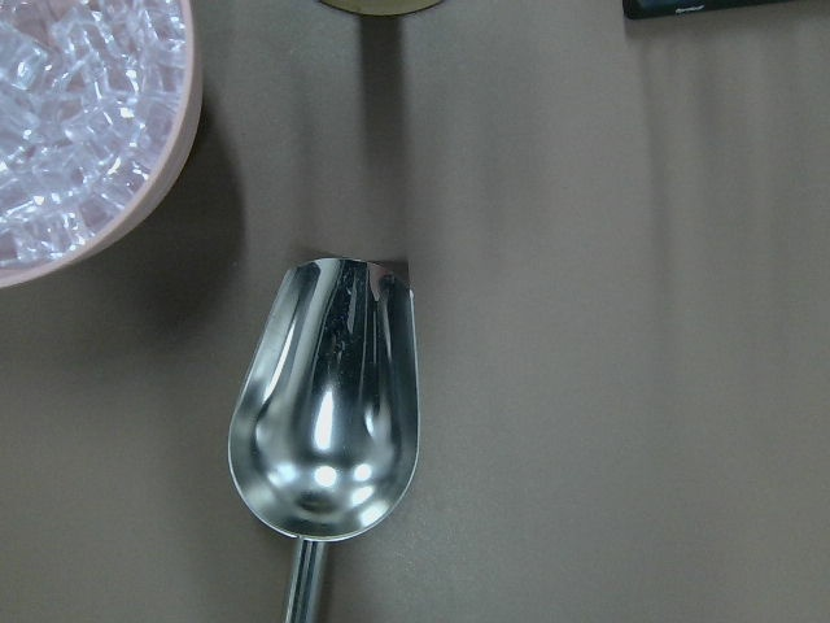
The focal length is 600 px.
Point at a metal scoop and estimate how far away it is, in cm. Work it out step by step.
Pixel: (324, 425)
Endpoints: (323, 260), (323, 563)
Apparent span = 563 - 260 = 303 px
True span: about 16.2 cm
Depth = focal length * true span / apparent span = 600 * 16.2 / 303 = 32.1 cm
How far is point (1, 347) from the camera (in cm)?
33.7
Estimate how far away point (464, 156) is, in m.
0.345
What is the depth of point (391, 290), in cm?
33.3
